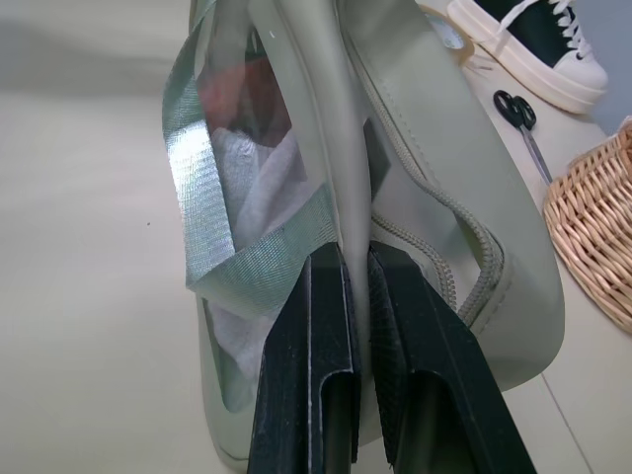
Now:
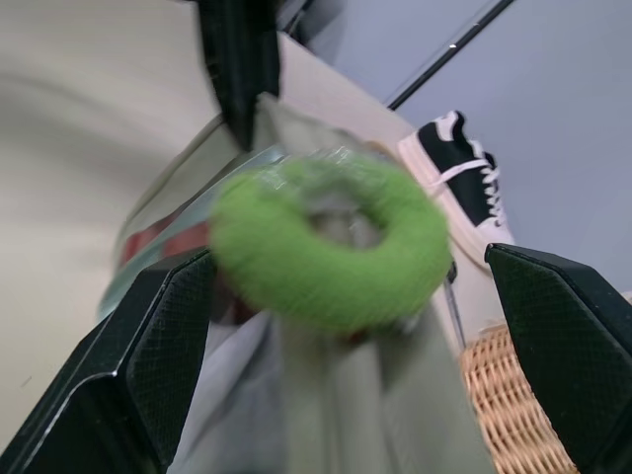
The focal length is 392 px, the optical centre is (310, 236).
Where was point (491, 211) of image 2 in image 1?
[569, 45]
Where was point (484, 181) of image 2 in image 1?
[555, 11]
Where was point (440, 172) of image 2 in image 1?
[499, 19]
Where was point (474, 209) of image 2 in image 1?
[547, 49]
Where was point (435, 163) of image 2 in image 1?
[491, 13]
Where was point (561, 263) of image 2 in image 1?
on the gripper
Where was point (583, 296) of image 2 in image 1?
on the gripper
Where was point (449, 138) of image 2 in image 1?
out of view
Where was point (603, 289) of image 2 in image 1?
on the gripper
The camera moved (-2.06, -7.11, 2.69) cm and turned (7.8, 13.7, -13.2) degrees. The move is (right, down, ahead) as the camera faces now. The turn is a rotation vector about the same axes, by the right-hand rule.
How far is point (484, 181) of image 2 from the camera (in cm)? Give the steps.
In image 1: (555, 11)
Lens distortion: small
Corrected for the turn = (555, 11) rotated by (-7.8, -13.7, 13.2) degrees = (462, 138)
Shift in y = 138 - 181 = -43 px
Pixels from centre = 138 - 236 = -98 px
Depth = (focal length · move down - pixels from centre · move ahead) / shift = (392 · (-7.11) - (-98) · 2.69) / (-43) = (-2787.12 - (-263.62)) / (-43) = -2523.5 / (-43) = 58.7 cm
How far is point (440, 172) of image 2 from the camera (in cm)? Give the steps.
In image 1: (499, 19)
Lens distortion: small
Corrected for the turn = (499, 19) rotated by (-7.8, -13.7, 13.2) degrees = (419, 130)
Shift in y = 130 - 172 = -42 px
Pixels from centre = 130 - 236 = -106 px
Depth = (focal length · move down - pixels from centre · move ahead) / shift = (392 · (-7.11) - (-106) · 2.69) / (-42) = (-2787.12 - (-285.14)) / (-42) = -2501.98 / (-42) = 59.6 cm
